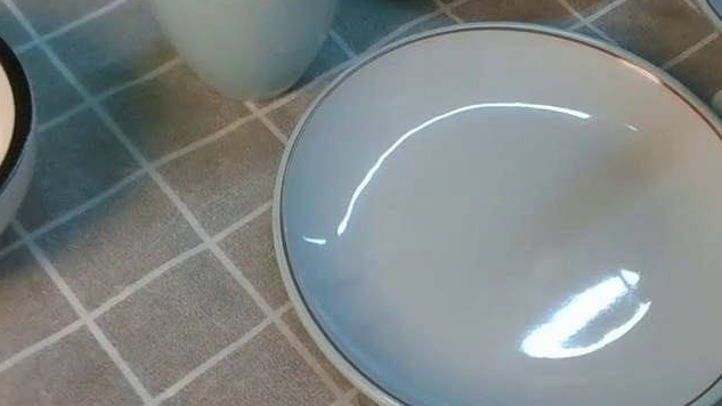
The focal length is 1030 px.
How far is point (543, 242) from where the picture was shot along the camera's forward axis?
1.217ft

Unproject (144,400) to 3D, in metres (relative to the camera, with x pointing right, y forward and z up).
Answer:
(-0.069, 0.340, -0.064)

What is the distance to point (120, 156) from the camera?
392 mm

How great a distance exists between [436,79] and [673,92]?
9.3 centimetres

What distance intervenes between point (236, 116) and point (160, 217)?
2.08 inches

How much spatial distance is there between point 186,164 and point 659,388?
189 millimetres

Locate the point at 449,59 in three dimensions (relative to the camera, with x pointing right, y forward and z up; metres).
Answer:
(0.035, 0.405, 0.056)

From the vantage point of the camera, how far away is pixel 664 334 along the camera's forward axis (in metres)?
0.347

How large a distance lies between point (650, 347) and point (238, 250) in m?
0.148

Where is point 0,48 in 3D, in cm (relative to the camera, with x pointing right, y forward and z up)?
(-11.5, 35.0, 5.0)

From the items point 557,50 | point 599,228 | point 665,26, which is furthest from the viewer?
point 665,26

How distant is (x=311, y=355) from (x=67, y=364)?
3.07 inches

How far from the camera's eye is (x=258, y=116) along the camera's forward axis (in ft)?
1.331

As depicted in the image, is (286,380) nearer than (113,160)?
Yes

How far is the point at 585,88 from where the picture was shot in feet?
1.324

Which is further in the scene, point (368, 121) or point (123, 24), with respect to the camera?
point (123, 24)

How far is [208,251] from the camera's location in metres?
0.371

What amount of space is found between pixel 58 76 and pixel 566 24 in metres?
0.207

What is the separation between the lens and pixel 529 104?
404mm

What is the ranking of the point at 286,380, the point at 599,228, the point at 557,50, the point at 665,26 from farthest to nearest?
the point at 665,26 > the point at 557,50 > the point at 599,228 > the point at 286,380

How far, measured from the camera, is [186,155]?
39.3 centimetres

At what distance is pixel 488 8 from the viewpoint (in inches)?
17.42

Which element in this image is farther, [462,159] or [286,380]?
[462,159]
